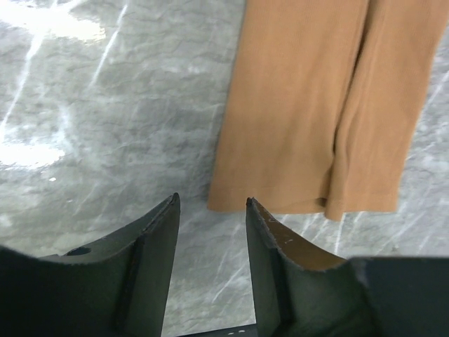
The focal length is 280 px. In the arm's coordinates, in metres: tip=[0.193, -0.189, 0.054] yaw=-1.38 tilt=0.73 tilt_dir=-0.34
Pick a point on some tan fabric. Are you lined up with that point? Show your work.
Tan fabric: at (331, 75)
Going straight down, the gripper lands at: (188, 179)
Offset right in the image ≈ 0.114 m
Offset up in the image ≈ 0.073 m
Image right, in the arm's axes = (cos(yaw), sin(yaw)) = (cos(-1.38), sin(-1.38)) = (0.190, -0.982)
Image up, in the arm's axes = (-sin(yaw), cos(yaw)) = (0.982, 0.190)
Move = offset right × image right + offset up × image up = 0.114 × (0.190, -0.982) + 0.073 × (0.982, 0.190) = (0.093, -0.098) m
Target = tip + move = (0.193, -0.189) + (0.093, -0.098) = (0.286, -0.287) m
Length of the move = √(0.093² + (-0.098)²) = 0.135 m
Lined up (within 0.02 m)? 0.135 ≥ 0.02, so no
